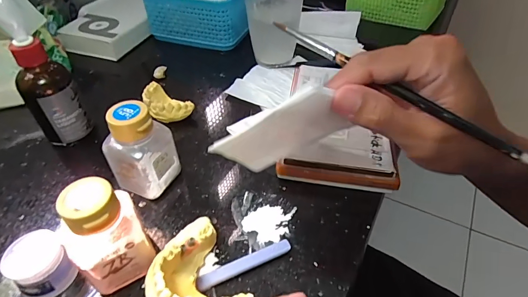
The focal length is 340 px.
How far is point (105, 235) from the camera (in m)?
0.190
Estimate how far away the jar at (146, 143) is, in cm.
26.0
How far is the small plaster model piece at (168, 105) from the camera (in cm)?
34.2
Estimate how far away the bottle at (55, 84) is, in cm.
29.3
